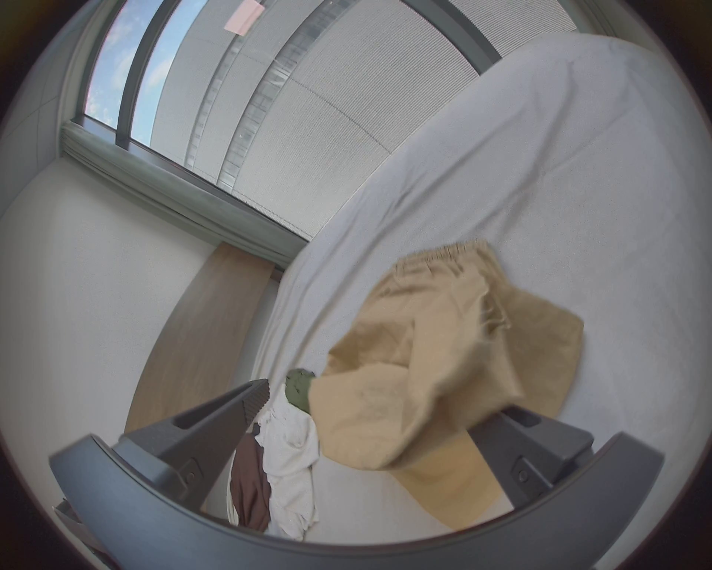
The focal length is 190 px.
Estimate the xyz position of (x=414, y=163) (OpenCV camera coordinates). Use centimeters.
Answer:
(16.4, -34.1, 46.7)

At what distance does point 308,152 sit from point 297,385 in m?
0.980

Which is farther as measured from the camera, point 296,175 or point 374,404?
point 296,175

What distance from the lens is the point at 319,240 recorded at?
88.2 cm

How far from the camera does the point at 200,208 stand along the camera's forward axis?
0.845 metres

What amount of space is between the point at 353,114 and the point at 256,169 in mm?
574

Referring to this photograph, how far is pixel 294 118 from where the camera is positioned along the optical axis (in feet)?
2.282

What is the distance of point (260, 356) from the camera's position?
2.540 ft

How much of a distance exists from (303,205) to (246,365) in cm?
90.3

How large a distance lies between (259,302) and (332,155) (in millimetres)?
875

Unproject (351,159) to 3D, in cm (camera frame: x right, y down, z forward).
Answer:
(-1.8, -61.5, 83.6)

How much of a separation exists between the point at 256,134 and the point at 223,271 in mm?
759

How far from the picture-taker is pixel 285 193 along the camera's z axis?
974mm

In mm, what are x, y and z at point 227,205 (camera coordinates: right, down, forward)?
(-718, -450, 908)

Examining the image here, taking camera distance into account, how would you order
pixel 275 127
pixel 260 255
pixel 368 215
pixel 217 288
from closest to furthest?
pixel 368 215 → pixel 275 127 → pixel 217 288 → pixel 260 255

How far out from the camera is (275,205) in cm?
102.0

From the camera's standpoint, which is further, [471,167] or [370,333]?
[471,167]

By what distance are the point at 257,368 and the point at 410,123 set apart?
1.281 metres

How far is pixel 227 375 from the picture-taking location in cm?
73.0

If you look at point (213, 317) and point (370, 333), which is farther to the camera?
point (213, 317)

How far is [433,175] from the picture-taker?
35.6 cm

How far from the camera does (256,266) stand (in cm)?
113.2

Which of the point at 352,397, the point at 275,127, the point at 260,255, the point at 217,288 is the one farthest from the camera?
the point at 260,255
